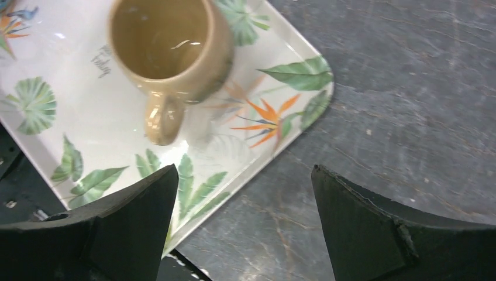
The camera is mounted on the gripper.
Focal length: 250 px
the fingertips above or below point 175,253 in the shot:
above
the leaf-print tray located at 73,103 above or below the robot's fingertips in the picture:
above
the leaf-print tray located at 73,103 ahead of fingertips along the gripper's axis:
13.7 cm
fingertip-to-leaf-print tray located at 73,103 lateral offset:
left by 20.1 cm
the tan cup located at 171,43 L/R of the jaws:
left
